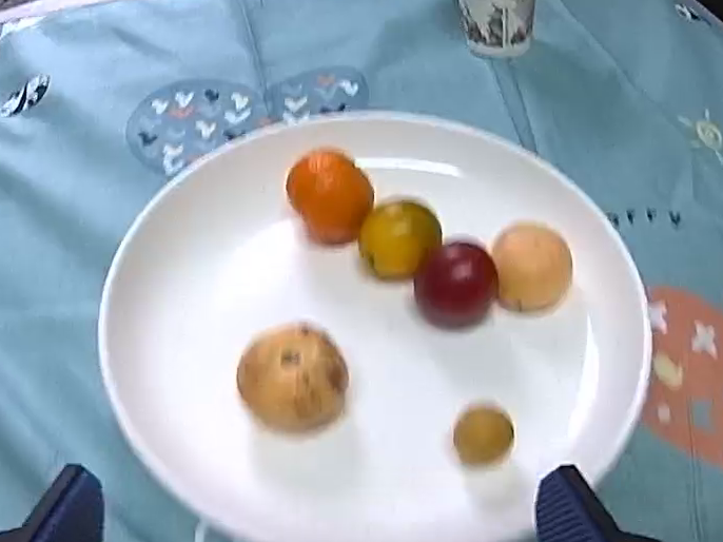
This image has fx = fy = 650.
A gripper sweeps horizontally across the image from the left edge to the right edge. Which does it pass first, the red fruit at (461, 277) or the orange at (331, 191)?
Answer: the orange
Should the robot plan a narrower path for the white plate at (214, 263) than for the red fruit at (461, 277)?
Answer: no
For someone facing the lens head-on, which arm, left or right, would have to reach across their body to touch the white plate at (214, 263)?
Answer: left
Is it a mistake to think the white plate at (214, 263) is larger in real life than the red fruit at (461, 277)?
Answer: no
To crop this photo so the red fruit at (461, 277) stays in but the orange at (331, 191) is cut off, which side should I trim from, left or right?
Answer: left
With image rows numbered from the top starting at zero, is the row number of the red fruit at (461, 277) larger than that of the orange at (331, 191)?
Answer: yes
